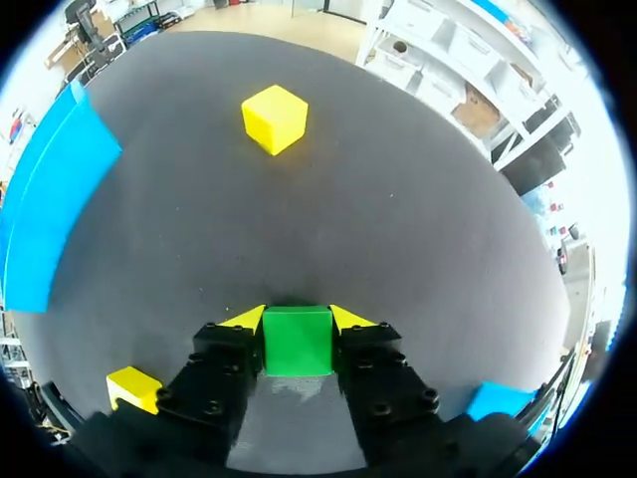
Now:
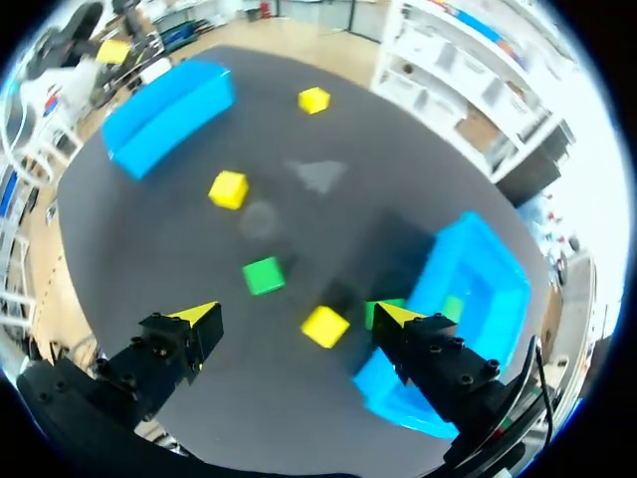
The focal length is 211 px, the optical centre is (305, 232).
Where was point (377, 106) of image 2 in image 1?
[405, 115]
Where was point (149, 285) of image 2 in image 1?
out of view
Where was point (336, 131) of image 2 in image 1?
[324, 210]
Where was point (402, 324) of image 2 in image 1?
on the gripper
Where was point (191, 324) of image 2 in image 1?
on the gripper
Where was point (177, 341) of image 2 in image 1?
on the gripper
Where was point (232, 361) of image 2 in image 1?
out of view
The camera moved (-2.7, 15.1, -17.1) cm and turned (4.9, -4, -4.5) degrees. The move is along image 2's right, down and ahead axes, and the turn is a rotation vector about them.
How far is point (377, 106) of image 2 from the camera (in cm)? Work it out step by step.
Match in image 1: (405, 115)
Lens distortion: too large to triangulate
Depth by eye ≈ 32.3 cm
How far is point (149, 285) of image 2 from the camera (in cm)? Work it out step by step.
Match in image 1: out of view, so can't triangulate
Depth by eye ≈ 20.8 cm
